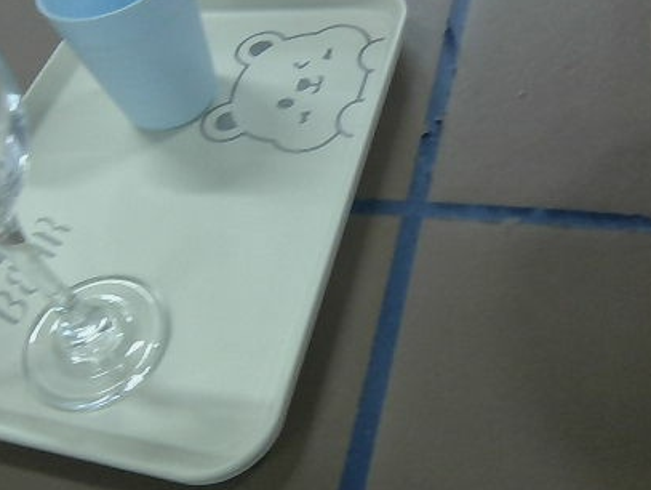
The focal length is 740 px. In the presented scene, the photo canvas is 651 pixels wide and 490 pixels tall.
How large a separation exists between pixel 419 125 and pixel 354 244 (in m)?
0.078

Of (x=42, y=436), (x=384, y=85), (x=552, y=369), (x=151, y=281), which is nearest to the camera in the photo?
(x=552, y=369)

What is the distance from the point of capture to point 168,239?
36.7 cm

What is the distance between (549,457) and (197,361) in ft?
0.484

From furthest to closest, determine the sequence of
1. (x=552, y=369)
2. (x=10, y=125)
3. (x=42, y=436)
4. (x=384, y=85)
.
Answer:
(x=384, y=85)
(x=42, y=436)
(x=552, y=369)
(x=10, y=125)

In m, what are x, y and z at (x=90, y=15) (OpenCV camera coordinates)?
(-0.126, -0.123, 0.401)

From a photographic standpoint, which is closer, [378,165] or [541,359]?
[541,359]

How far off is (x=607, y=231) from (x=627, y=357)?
2.40 inches

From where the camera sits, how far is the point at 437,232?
1.096 ft

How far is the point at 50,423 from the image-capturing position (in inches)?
12.35

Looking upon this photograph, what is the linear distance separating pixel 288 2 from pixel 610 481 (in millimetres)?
331

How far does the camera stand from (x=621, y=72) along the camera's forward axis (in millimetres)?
373

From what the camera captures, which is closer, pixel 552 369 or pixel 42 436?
pixel 552 369

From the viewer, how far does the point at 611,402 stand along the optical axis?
0.270m

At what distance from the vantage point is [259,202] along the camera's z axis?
37.0cm

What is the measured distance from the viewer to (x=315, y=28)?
17.48 inches

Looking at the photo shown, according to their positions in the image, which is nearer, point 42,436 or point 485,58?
point 42,436

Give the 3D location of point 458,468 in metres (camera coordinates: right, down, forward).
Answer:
(0.048, 0.081, 0.267)

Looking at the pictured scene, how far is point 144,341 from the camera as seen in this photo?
329 millimetres

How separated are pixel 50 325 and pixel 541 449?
225 mm

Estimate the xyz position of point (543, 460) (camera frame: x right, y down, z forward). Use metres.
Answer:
(0.077, 0.076, 0.262)

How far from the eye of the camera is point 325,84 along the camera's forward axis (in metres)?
0.412

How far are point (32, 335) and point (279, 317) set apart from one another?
12.0cm
